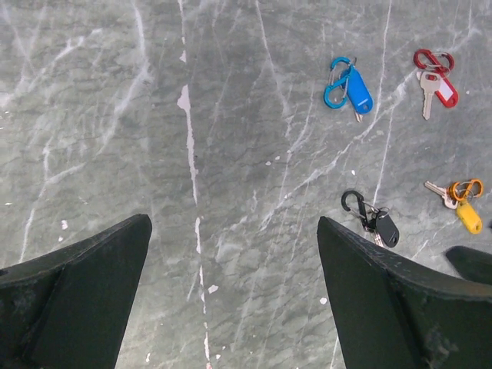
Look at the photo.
Tapping the blue tag located at (x=357, y=92) on its right edge sends it which way, toward the centre or away from the centre of the image? Return JSON.
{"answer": "toward the centre"}
To push the yellow tag located at (x=465, y=211) closer to the blue clip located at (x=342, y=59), which way in the camera image should the gripper shove it, left or right? Return JSON.
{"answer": "left"}
Is a small rightward camera yaw a good way to centre the blue clip? Return JSON.
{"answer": "yes"}
If an outpainting tool extended the scene outward past the yellow tag located at (x=465, y=211), away from the black tag located at (x=385, y=227), which border would grow, right or left? Return JSON.
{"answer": "right"}
Would a line sliding down from the top of the photo reach the blue clip before the yellow tag located at (x=465, y=211)? Return JSON.
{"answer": "yes"}
